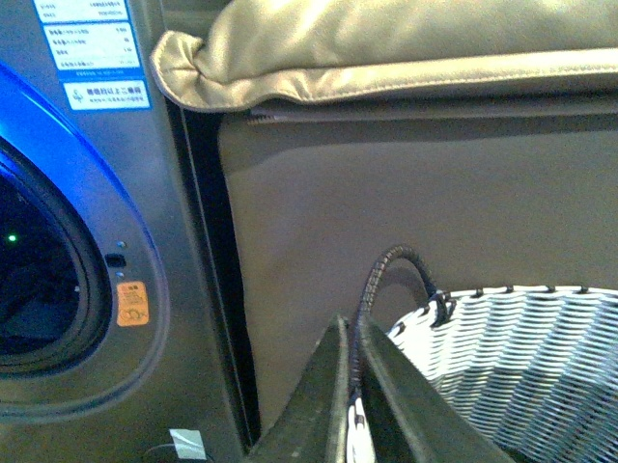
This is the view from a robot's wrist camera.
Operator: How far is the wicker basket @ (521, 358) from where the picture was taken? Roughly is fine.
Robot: Approximately 0.44 m.
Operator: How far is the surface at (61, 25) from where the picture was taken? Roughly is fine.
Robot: Approximately 0.26 m.
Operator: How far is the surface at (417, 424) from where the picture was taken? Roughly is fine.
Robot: Approximately 0.06 m.
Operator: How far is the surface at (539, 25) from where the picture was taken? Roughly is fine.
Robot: Approximately 0.27 m.
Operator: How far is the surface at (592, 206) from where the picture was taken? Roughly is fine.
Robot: Approximately 0.35 m.
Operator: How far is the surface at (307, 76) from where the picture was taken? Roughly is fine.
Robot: Approximately 0.28 m.
